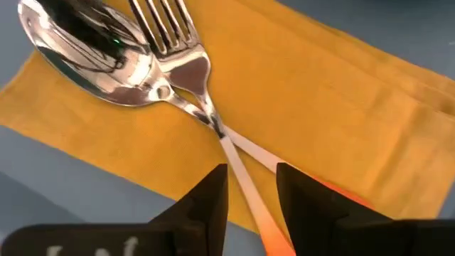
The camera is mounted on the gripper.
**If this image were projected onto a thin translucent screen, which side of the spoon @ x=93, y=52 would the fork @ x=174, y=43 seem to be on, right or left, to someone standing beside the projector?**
right

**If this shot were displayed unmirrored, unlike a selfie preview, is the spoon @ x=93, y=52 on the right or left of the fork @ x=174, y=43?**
left

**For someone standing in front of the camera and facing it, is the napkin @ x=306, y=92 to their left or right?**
left

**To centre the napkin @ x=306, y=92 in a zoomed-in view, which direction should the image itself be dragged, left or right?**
left

